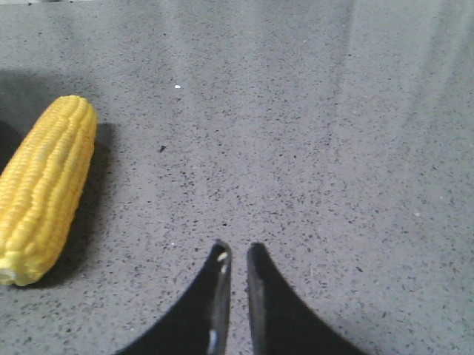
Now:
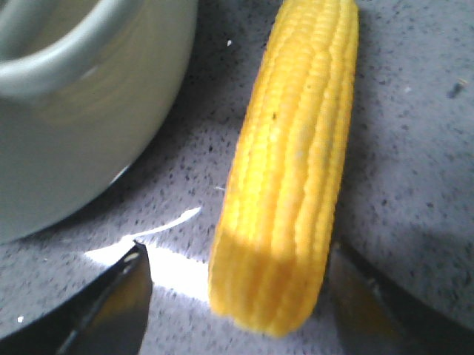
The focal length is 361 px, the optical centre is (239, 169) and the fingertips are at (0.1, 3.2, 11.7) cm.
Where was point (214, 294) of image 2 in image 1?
out of view
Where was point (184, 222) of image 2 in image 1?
out of view
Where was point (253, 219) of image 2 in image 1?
[2, 190]
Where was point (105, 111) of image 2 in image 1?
out of view
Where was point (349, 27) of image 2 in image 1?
[85, 113]
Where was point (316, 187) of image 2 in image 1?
[52, 171]
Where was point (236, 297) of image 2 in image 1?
out of view
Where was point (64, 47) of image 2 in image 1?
out of view
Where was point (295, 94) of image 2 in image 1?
[42, 133]
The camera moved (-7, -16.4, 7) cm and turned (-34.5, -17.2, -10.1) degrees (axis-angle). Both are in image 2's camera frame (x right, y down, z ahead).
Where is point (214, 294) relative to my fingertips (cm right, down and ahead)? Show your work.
Same point in image 1: out of view, so can't triangulate
Estimated depth ≈ 15.1 cm
Right of the camera = (x − centre x) × depth / focal length = (214 − 239) × 15.1 / 361 = -1.0 cm
Down from the camera = (y − centre y) × depth / focal length = (294 − 169) × 15.1 / 361 = 5.2 cm
From the fingertips = (right, down, depth) − fingertips = (-1.0, 5.2, 15.1) − (0.1, 3.2, 11.7) = (-1.1, 2.0, 3.4) cm
If I closed now, would that point be between the fingertips? no
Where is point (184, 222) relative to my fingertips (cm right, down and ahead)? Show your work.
Same point in image 1: out of view, so can't triangulate
Estimated depth ≈ 20.0 cm
Right of the camera = (x − centre x) × depth / focal length = (184 − 239) × 20.0 / 361 = -3.0 cm
Down from the camera = (y − centre y) × depth / focal length = (222 − 169) × 20.0 / 361 = 2.9 cm
From the fingertips = (right, down, depth) − fingertips = (-3.0, 2.9, 20.0) − (0.1, 3.2, 11.7) = (-3.1, -0.3, 8.3) cm
If I closed now, would that point be between the fingertips? no
